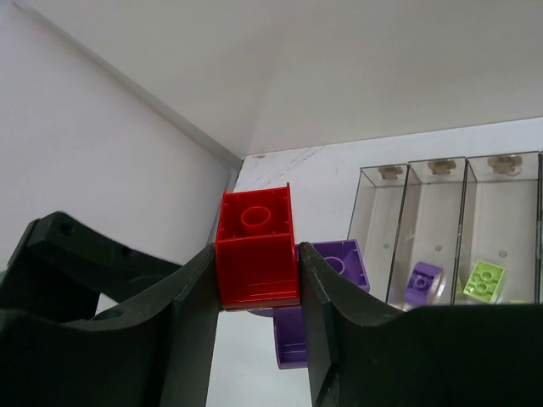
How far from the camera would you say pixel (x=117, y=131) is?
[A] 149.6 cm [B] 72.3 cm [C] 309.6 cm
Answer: B
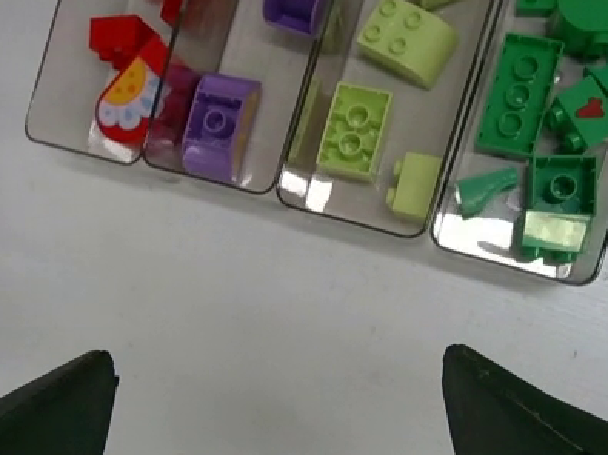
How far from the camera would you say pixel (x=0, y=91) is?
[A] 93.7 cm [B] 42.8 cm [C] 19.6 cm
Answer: B
